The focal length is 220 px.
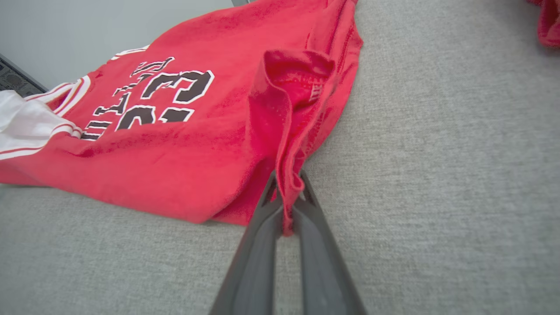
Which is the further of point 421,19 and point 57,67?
point 57,67

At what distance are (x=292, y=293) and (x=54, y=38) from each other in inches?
43.09

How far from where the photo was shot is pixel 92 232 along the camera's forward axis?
149mm

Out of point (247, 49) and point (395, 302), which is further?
point (247, 49)

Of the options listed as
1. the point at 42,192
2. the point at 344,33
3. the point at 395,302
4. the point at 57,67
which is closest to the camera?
the point at 395,302

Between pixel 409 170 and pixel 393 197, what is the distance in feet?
0.06

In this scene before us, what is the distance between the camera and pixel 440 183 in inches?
3.94

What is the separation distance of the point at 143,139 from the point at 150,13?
64.8 centimetres

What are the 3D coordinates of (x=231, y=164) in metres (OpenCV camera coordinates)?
(-0.030, 0.005, 0.134)

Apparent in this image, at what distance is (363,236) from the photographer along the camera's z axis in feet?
0.32

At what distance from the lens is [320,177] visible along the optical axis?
0.12 meters

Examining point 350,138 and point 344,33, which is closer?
point 350,138

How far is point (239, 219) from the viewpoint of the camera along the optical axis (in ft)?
0.39

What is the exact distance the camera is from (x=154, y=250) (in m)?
0.13

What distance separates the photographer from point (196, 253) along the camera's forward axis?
0.387ft

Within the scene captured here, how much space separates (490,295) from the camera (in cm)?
7.6

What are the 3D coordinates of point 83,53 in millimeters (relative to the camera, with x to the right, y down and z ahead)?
(-705, -370, 741)

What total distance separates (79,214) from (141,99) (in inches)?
4.33

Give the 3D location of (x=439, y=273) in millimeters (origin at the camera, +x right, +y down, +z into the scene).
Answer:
(64, 47, 84)

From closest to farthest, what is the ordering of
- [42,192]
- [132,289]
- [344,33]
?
1. [132,289]
2. [344,33]
3. [42,192]

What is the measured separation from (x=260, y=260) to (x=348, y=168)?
0.07m

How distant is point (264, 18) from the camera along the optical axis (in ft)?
0.73

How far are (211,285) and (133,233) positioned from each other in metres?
0.07
